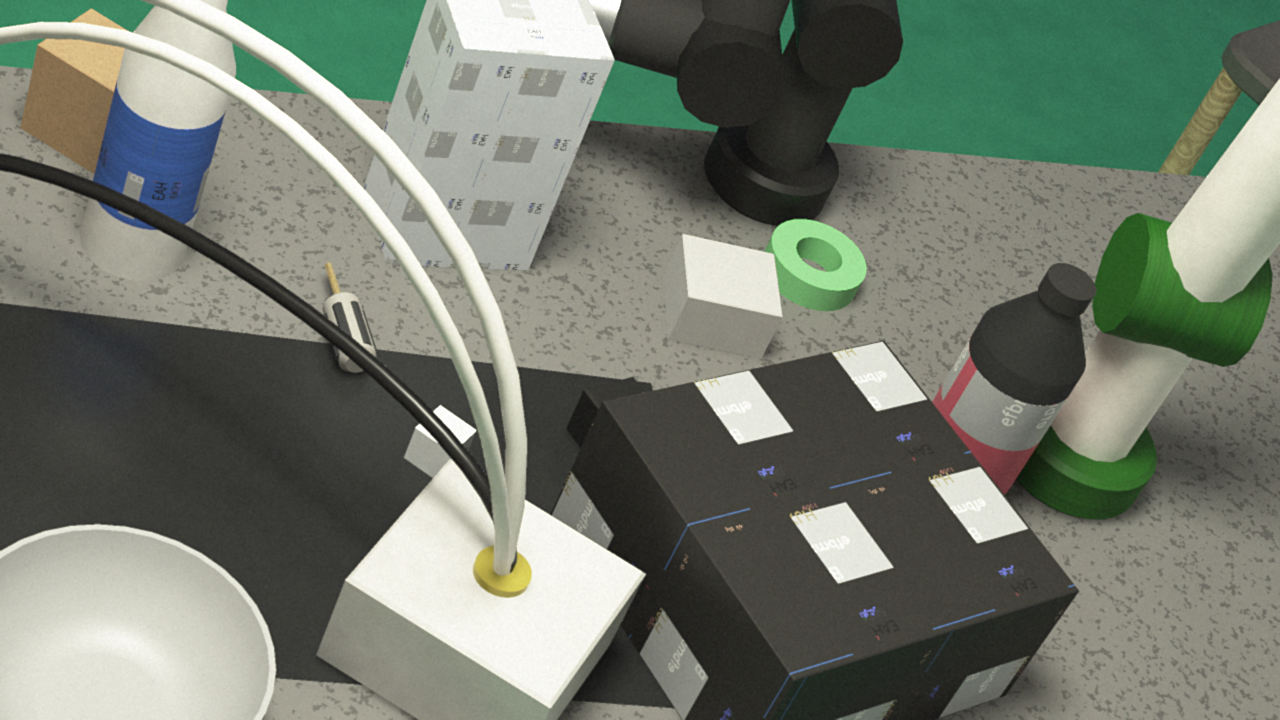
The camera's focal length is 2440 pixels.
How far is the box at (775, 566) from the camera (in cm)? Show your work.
Real size ≈ 22.0 cm
Edges: (640, 654), (964, 444)
Size in pixels = sqrt((964 - 640)^2 + (654 - 444)^2) = 386 px
Distance from the camera = focal length * real size / size in pixels = 2440 * 22.0 / 386 = 139.1 cm
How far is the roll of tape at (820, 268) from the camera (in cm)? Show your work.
Real size ≈ 6.3 cm
Edges: (769, 243), (858, 287)
Size in pixels = sqrt((858 - 769)^2 + (287 - 243)^2) = 99 px
Distance from the camera = focal length * real size / size in pixels = 2440 * 6.3 / 99 = 155.3 cm
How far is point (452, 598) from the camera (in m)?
1.206
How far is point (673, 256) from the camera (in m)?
1.520
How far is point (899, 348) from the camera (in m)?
1.564
